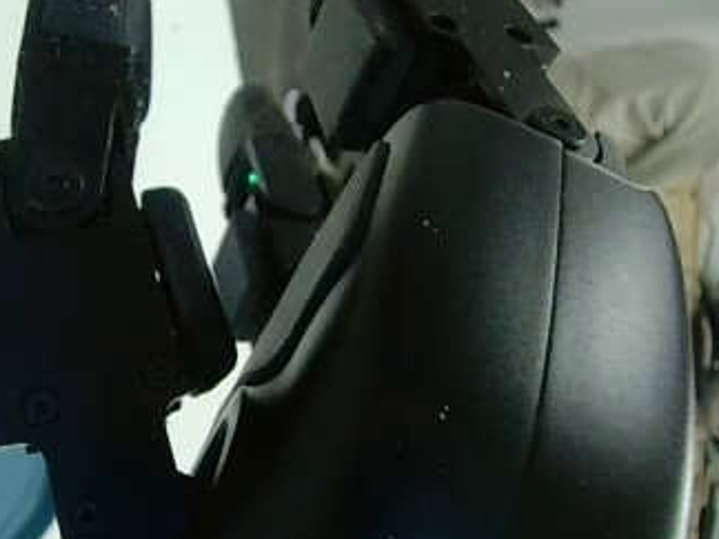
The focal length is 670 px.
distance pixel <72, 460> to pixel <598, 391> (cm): 5.4
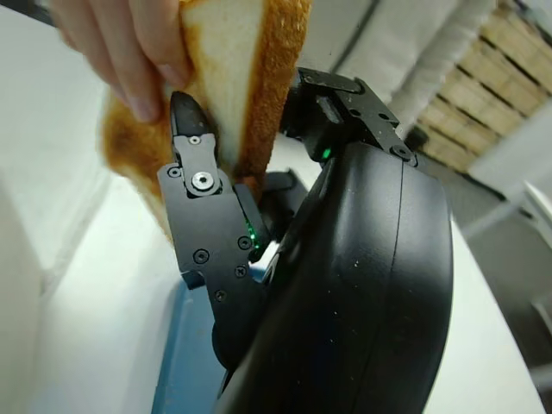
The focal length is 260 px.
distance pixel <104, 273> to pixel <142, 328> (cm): 5.4
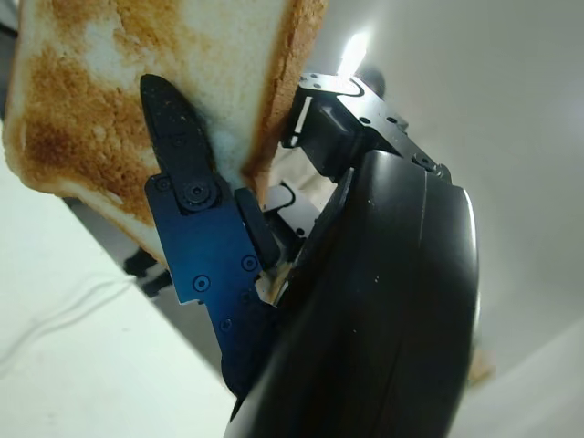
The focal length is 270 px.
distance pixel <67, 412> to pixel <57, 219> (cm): 32.4
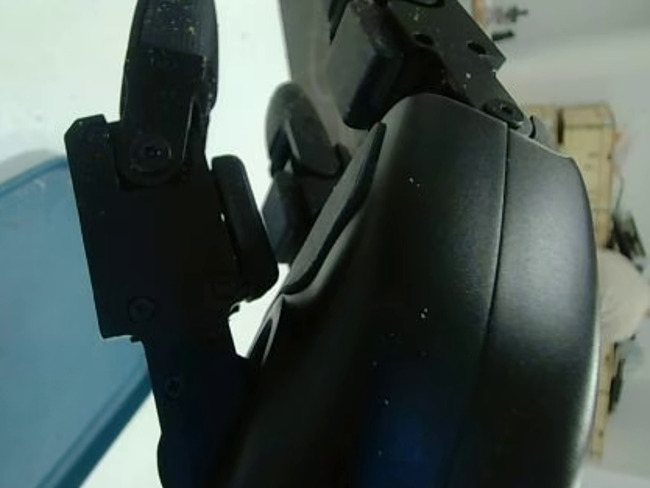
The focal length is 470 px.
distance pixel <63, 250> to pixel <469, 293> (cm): 23.9
